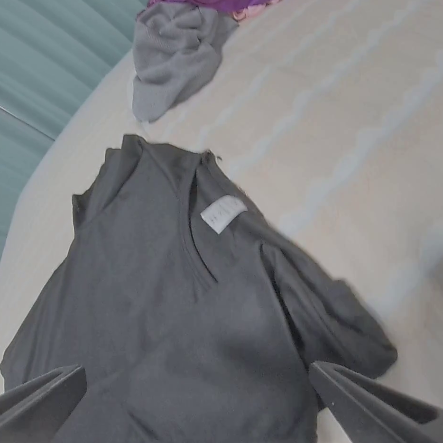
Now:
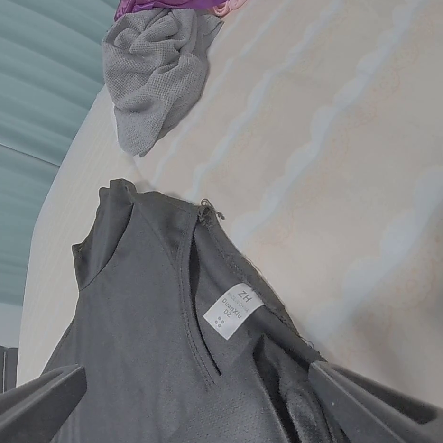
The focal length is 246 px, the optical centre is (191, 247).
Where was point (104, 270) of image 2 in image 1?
[104, 212]
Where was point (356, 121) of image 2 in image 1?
[326, 100]
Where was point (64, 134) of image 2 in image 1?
[63, 108]
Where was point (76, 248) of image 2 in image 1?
[75, 197]
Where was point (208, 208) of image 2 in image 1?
[209, 154]
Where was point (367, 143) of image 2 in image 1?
[331, 113]
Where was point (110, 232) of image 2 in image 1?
[115, 178]
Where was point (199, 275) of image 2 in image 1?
[197, 201]
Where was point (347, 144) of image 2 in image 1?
[318, 114]
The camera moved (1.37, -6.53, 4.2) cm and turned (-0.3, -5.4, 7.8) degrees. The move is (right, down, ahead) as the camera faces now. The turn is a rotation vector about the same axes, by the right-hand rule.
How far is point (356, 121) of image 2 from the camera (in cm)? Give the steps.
Same point in image 1: (326, 100)
Lens distortion: too large to triangulate
Estimated depth ~ 11.9 cm
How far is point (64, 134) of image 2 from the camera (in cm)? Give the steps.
Same point in image 1: (63, 108)
Lens distortion: too large to triangulate
Estimated depth ~ 136.6 cm
